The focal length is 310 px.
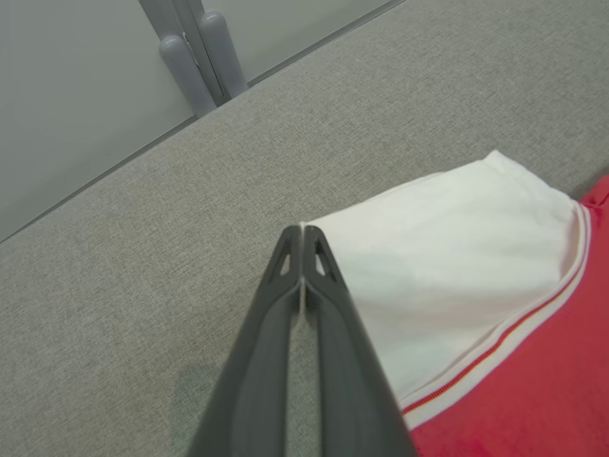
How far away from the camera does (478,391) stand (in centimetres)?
15.3

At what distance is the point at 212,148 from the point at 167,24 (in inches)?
12.30

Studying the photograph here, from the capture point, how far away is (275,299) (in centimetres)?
7.7

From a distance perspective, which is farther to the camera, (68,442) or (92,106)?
(92,106)

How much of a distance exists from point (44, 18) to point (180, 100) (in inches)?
8.59

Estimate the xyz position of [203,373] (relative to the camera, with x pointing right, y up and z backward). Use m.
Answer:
(-0.055, -0.079, -0.169)

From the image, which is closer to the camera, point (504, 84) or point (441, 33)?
point (504, 84)

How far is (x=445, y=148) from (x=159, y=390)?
22.9 centimetres

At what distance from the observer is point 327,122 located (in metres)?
0.225

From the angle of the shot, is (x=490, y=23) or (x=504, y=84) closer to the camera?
(x=504, y=84)

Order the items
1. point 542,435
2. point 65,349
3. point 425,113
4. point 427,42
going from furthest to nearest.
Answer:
point 427,42 → point 425,113 → point 65,349 → point 542,435

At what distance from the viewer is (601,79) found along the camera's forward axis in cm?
22.9

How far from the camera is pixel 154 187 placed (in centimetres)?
21.5

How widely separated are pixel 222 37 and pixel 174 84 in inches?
4.21

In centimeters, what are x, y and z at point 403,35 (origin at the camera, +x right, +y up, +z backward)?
(8.4, 16.4, -25.9)

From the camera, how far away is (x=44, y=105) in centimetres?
38.8

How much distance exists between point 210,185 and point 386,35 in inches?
7.82

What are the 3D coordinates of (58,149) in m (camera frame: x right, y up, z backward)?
(-0.380, 0.122, -0.452)

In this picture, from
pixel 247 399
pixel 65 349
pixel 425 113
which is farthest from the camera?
pixel 425 113

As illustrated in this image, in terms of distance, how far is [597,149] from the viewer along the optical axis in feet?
0.685

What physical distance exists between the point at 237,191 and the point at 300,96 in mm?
95

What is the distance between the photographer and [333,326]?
0.071 meters

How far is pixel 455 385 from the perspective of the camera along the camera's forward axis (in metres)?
0.153
